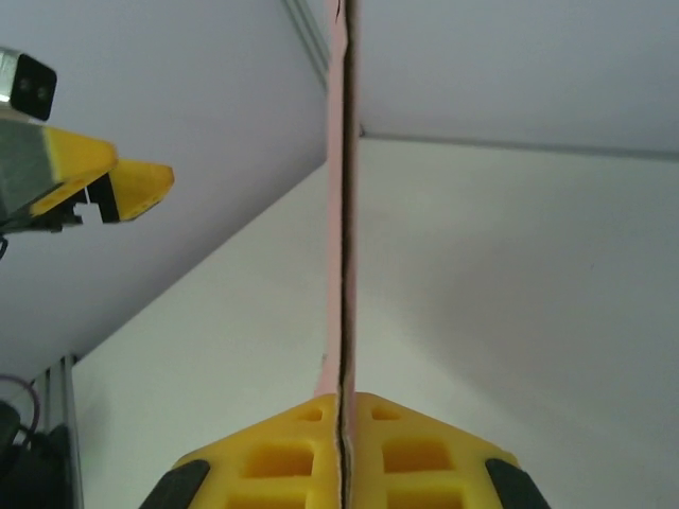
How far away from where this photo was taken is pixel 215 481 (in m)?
0.058

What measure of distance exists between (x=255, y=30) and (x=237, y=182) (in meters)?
0.291

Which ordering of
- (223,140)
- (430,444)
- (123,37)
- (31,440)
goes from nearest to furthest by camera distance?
1. (430,444)
2. (31,440)
3. (123,37)
4. (223,140)

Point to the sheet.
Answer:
(340,191)

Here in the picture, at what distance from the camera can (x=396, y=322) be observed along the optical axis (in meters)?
0.456

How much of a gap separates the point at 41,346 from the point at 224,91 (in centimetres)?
56.7

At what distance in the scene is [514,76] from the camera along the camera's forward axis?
57.2 cm

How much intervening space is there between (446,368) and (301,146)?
64.0 centimetres

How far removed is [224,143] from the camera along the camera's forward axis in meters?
0.807

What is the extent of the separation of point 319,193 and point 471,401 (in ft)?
1.743

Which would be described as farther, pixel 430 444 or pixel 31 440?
pixel 31 440

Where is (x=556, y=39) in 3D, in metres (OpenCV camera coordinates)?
(0.259, -0.259, 0.495)

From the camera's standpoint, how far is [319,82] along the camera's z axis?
2.882 ft

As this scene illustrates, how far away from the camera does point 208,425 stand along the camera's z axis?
45.9cm

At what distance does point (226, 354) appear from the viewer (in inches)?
21.65

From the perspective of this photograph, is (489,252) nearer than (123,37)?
Yes

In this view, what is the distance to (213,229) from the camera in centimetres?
83.9

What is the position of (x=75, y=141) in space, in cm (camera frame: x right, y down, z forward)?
(-16.8, -7.1, 26.0)
